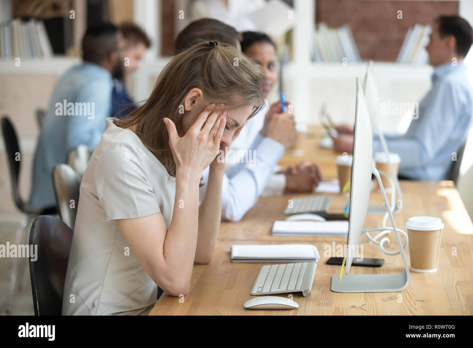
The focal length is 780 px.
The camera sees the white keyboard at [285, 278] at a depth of 1.65 metres.
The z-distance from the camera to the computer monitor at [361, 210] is 1.53 metres.
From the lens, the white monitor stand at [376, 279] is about 1.66 metres away.
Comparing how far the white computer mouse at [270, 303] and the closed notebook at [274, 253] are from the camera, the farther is the closed notebook.
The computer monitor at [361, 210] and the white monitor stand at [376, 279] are 0.20 metres apart.
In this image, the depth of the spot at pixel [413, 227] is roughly 1.70 metres.
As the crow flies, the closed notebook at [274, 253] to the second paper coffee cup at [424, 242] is 0.34 metres.
